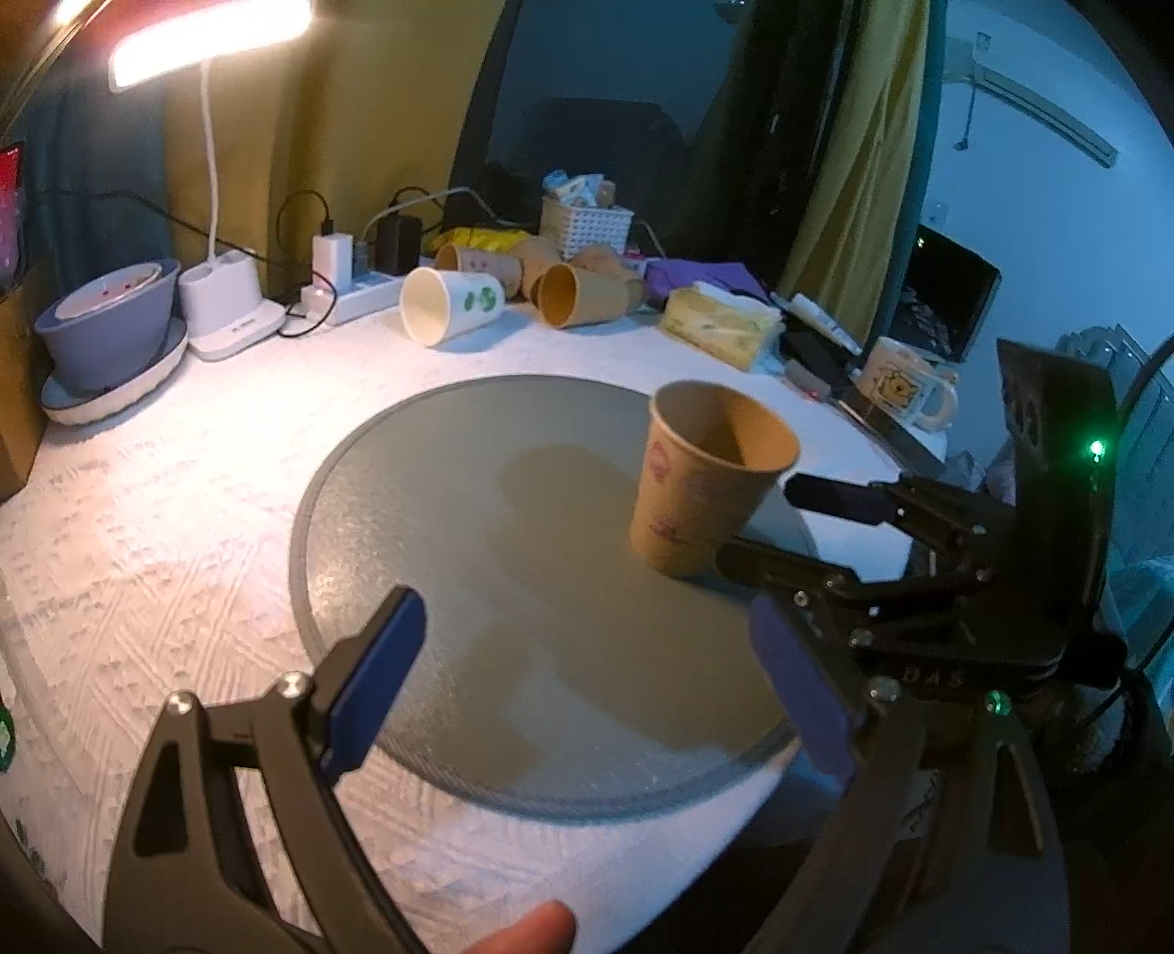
Would pulling the mug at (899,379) toward the power strip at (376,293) mean dragging it to the right in the image?
Answer: no
If you traced a finger across the picture starting from its left side, would it hit the power strip after the mug?
Answer: no
Using top-left origin pixel coordinates, which of the brown paper cup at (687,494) or the power strip has the minimum vertical coordinate?
Answer: the power strip
If the true camera distance of the brown paper cup were mistakenly recorded as the distance of the power strip, would the recorded value for the power strip be too low or too high?
Answer: too low
Does the brown paper cup miss out on being the more distant of it and the power strip from the lens?
Answer: yes
